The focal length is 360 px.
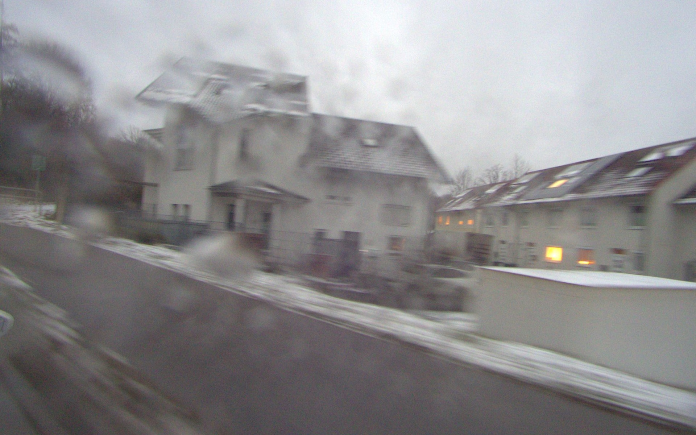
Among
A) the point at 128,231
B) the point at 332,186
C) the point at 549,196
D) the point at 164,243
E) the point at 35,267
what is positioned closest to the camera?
the point at 35,267

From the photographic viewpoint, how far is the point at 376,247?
19.5 m

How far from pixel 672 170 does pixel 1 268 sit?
2961 centimetres

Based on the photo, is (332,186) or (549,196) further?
(549,196)

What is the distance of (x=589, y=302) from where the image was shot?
6.87 metres

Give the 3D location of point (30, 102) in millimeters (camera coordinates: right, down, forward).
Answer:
(-22338, -8427, 25078)

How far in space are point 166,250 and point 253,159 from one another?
27.7 feet

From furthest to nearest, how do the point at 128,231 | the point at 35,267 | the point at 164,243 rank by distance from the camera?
the point at 128,231 > the point at 164,243 > the point at 35,267

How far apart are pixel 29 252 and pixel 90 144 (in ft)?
144

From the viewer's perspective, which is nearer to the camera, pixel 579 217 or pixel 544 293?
pixel 544 293

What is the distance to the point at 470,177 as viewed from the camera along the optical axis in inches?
2793

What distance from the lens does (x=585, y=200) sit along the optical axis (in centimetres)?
2471

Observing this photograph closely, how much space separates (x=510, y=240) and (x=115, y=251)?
106 feet

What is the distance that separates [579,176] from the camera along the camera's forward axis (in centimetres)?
2903

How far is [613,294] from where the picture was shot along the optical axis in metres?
7.15

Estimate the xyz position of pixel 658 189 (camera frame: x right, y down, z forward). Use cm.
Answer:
(1800, -214, 2081)

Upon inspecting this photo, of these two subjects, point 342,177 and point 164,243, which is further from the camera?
point 342,177

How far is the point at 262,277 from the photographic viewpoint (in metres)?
8.01

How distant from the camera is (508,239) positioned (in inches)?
1335

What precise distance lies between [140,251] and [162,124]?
11.6 meters

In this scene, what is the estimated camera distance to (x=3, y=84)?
27.1 metres

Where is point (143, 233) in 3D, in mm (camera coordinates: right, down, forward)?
(-6962, 207, 12054)

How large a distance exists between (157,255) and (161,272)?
2.50 m
